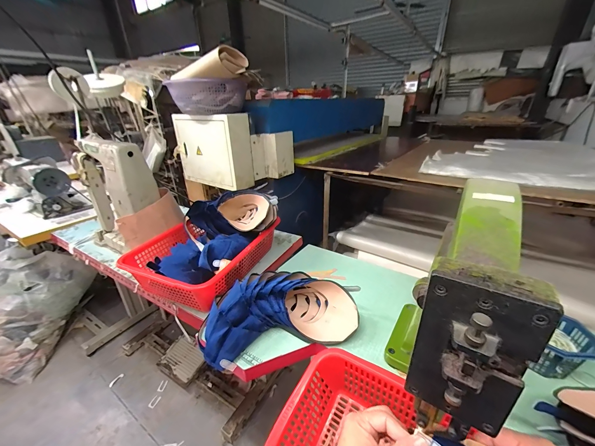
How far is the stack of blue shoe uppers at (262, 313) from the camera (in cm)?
58.7
